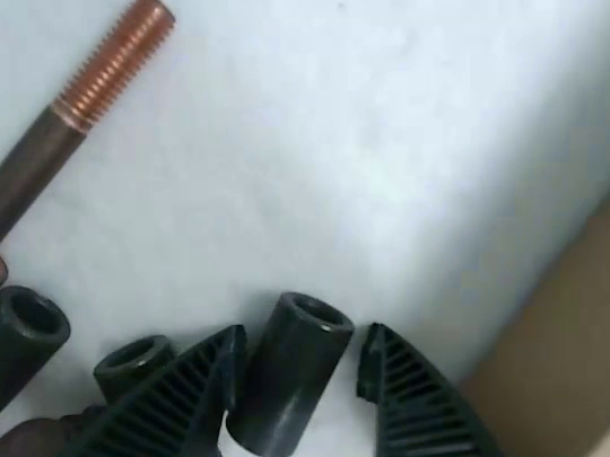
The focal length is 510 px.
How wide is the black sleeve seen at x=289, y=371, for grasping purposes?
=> 1.8 centimeters.
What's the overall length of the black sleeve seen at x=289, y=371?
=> 3.8 centimeters.
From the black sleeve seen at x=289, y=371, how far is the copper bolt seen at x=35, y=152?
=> 6.9 centimeters.
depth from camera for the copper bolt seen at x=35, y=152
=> 10.1 centimeters.
